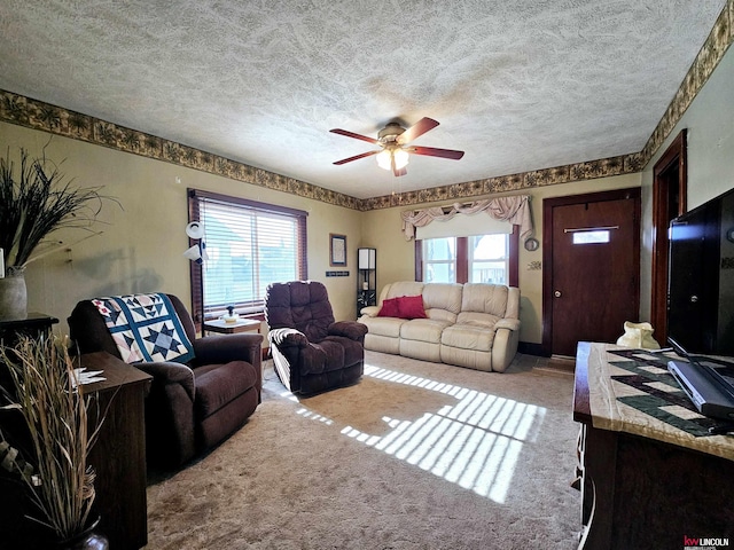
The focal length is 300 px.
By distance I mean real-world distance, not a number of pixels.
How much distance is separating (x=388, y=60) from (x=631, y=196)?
3.44 meters

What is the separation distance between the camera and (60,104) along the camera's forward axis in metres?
2.28

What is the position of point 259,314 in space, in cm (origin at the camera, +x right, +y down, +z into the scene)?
(-136, 50, 384)

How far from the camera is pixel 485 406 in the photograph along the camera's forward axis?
2.64 m

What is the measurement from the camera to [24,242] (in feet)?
6.39

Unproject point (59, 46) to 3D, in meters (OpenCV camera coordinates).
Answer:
(-1.69, -1.26, 1.66)

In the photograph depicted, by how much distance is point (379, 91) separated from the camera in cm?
210

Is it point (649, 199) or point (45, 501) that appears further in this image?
point (649, 199)

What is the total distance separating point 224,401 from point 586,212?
4.40 m

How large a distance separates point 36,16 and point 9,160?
122 centimetres

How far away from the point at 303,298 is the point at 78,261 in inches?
75.5

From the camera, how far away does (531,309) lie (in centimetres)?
416

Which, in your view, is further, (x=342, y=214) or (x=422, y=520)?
(x=342, y=214)

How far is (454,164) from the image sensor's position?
3.71 metres

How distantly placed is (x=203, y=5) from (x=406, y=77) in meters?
1.15

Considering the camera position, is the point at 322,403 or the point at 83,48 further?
the point at 322,403

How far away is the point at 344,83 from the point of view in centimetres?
201

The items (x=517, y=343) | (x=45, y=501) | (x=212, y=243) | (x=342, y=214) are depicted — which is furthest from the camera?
(x=342, y=214)

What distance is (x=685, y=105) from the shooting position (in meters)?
2.03

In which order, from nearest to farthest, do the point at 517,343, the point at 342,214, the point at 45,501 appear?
1. the point at 45,501
2. the point at 517,343
3. the point at 342,214

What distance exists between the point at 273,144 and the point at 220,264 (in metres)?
1.46

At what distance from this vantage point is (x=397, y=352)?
4.18m

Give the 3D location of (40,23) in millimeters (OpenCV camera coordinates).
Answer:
(-1619, -1249, 1503)
